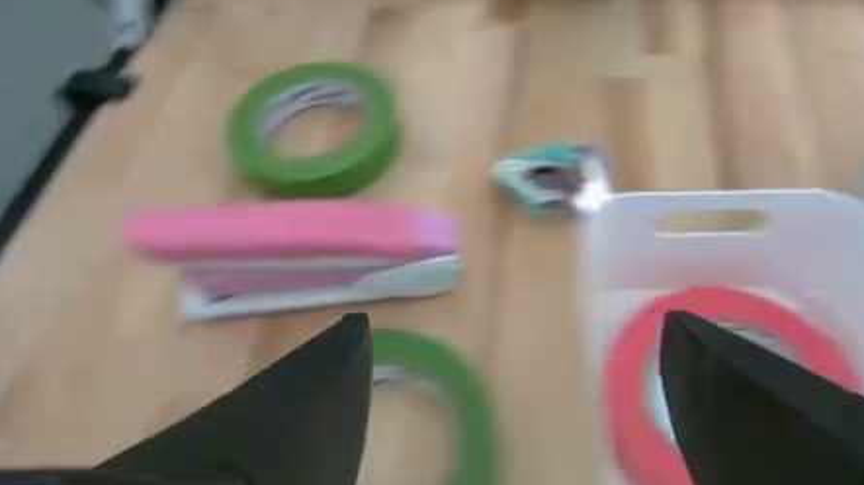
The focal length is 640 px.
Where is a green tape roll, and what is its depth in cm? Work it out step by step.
Location: (335, 175)
Endpoints: (227, 130), (399, 130)
Size in pixels = 399 - 227 = 172 px
Physical size ≈ 12.0 cm
Distance = focal length · physical size / size in pixels = 640 · 12.0 / 172 = 44.7 cm
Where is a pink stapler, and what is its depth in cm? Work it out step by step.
Location: (268, 257)
Endpoints: (177, 265), (456, 241)
Size in pixels = √((456 - 177)² + (265 - 241)²) = 280 px
Physical size ≈ 14.8 cm
Distance = focal length · physical size / size in pixels = 640 · 14.8 / 280 = 33.8 cm
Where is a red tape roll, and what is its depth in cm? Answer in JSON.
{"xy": [651, 462], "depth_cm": 28.6}
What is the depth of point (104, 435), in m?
0.338
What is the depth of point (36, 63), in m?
0.547
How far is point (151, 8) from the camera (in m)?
0.573
